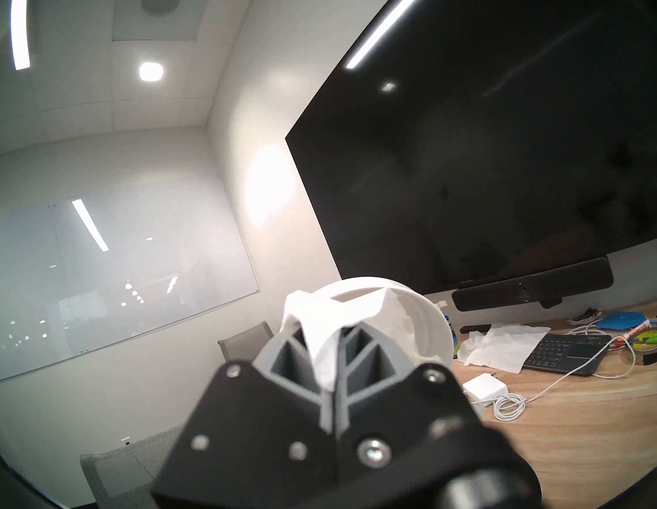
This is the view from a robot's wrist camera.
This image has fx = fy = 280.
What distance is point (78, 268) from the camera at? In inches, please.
Approximately 74.9in.
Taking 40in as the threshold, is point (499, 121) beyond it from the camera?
No.
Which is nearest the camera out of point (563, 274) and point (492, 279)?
Point (563, 274) is closer.
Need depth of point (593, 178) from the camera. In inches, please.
The depth is 20.3in.
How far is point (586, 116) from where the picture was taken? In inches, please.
Roughly 19.1in from the viewpoint.
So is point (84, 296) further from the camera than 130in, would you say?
No.
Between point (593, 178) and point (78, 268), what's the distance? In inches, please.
~113.7in
